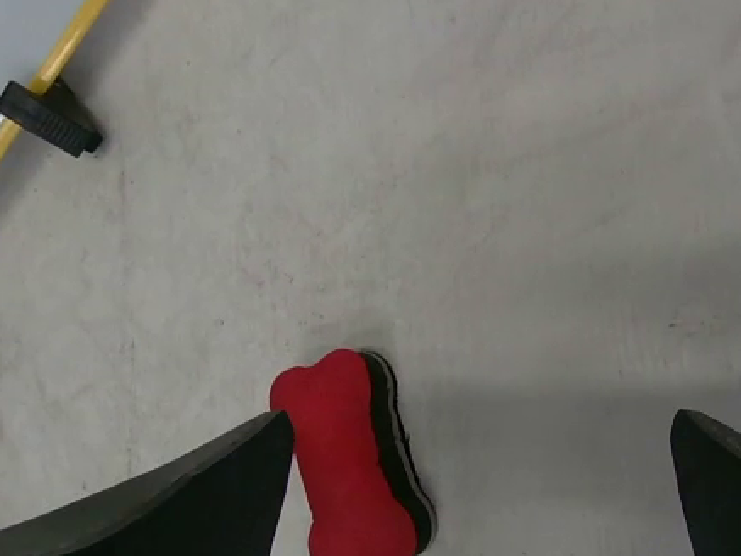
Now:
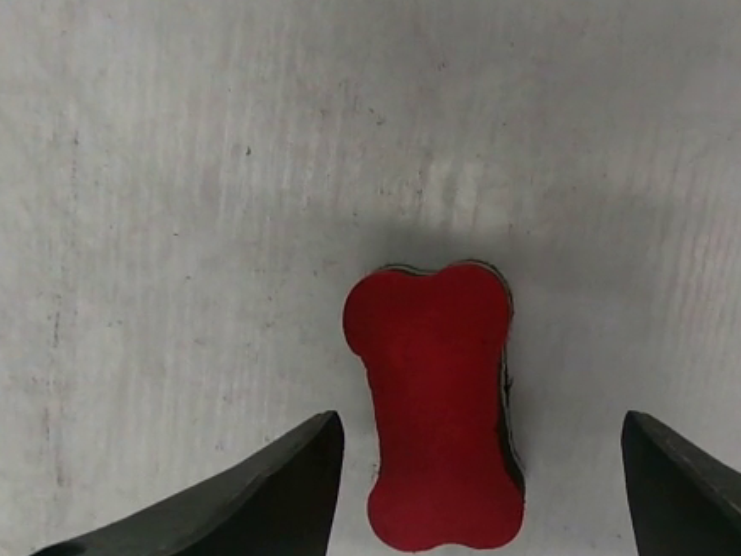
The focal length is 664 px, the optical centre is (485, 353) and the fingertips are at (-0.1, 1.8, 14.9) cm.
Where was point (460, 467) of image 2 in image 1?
[362, 501]
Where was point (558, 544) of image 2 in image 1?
out of view
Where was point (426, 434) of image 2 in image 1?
[335, 481]
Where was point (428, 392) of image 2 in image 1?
[329, 447]
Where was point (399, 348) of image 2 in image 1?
[304, 419]
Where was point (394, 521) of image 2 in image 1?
out of view
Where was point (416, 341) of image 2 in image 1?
[314, 411]
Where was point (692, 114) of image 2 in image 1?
[476, 210]
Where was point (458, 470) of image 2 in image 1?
[362, 504]
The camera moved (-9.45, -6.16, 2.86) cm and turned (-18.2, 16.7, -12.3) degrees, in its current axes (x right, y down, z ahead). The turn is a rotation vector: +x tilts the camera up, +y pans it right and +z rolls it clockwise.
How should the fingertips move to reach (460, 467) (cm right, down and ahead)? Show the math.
In image 1: (362, 501)
Lens distortion: small
Corrected for the turn = (362, 501) rotated by (18.2, -16.7, 12.3) degrees = (138, 237)
Parallax in x = 138 - 460 = -322 px
Pixels from centre = 138 - 485 = -347 px
Depth = (focal length * move right - pixels from centre * move ahead) / parallax = (664 * (-9.45) - (-347) * 2.86) / (-322) = (-6274.8 - (-992.42)) / (-322) = -5282.38 / (-322) = 16.4 cm
Right of the camera = (x - centre x) * depth / focal length = (460 - 485) * 16.4 / 664 = -0.6 cm
Down from the camera = (y - centre y) * depth / focal length = (467 - 353) * 16.4 / 664 = 2.8 cm
From the fingertips = (right, down, depth) - fingertips = (-0.6, 2.8, 16.4) - (-0.1, 1.8, 14.9) = (-0.5, 1.0, 1.5) cm
Between the fingers? maybe
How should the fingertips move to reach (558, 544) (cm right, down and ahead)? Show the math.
In image 1: out of view, so can't triangulate
Estimated depth ≈ 18.7 cm
Right of the camera = (x - centre x) * depth / focal length = (558 - 485) * 18.7 / 664 = 2.1 cm
Down from the camera = (y - centre y) * depth / focal length = (544 - 353) * 18.7 / 664 = 5.4 cm
From the fingertips = (right, down, depth) - fingertips = (2.1, 5.4, 18.7) - (-0.1, 1.8, 14.9) = (2.2, 3.6, 3.8) cm
Between the fingers? no
